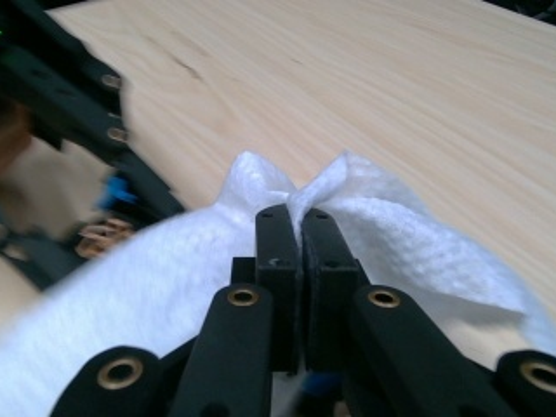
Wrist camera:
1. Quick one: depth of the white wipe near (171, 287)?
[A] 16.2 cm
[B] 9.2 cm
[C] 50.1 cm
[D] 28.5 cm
B
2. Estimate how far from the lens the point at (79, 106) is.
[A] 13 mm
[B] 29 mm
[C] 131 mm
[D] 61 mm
C
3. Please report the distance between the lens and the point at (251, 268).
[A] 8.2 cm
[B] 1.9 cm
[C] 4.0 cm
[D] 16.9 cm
A
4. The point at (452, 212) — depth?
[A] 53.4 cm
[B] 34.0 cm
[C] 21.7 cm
C
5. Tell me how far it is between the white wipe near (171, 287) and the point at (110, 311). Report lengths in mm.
17 mm
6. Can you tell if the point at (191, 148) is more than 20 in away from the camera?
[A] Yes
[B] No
B
